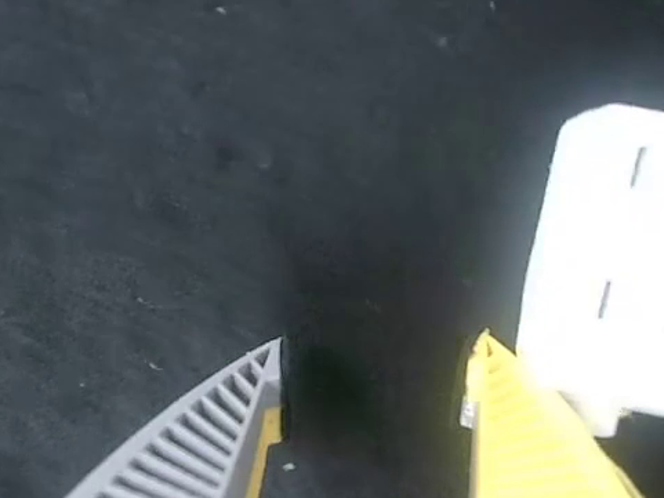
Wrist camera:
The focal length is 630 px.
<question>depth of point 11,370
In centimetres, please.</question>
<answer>Looks like 13.4 cm.</answer>
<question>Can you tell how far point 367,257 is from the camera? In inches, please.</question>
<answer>I'd estimate 5.0 in.</answer>
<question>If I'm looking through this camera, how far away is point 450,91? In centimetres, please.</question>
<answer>I'd estimate 12.6 cm.</answer>
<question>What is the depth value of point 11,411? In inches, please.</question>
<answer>Its depth is about 5.3 in.</answer>
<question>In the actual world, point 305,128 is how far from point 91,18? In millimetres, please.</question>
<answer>Approximately 49 mm.</answer>
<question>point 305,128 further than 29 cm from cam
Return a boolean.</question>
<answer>False</answer>
